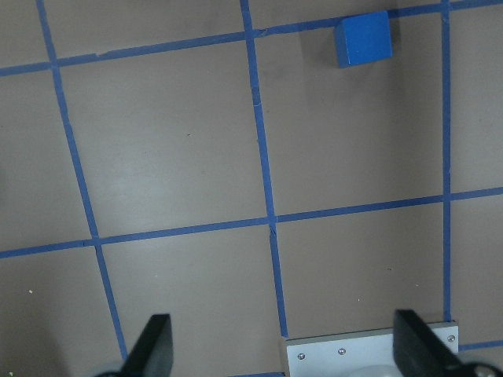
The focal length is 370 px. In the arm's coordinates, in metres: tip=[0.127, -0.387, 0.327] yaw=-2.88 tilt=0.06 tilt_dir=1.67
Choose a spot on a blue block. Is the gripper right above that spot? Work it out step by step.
Blue block: pixel (362, 35)
Going straight down, the gripper lands at: (264, 188)
Gap right in the image ≈ 0.109 m
Gap up in the image ≈ 0.178 m
Image right, in the arm's axes = (cos(yaw), sin(yaw)) = (cos(-2.88), sin(-2.88)) = (-0.966, -0.259)
Image up, in the arm's axes = (-sin(yaw), cos(yaw)) = (0.259, -0.966)
Move = gap right · image right + gap up · image up = 0.109 · (-0.966, -0.259) + 0.178 · (0.259, -0.966) = (-0.059, -0.200) m
Goal = tip + move = (0.127, -0.387) + (-0.059, -0.200) = (0.068, -0.587) m
Distance to move = √((-0.059)² + (-0.200)²) = 0.209 m
Lined up (within 0.02 m)? 0.209 ≥ 0.02, so no
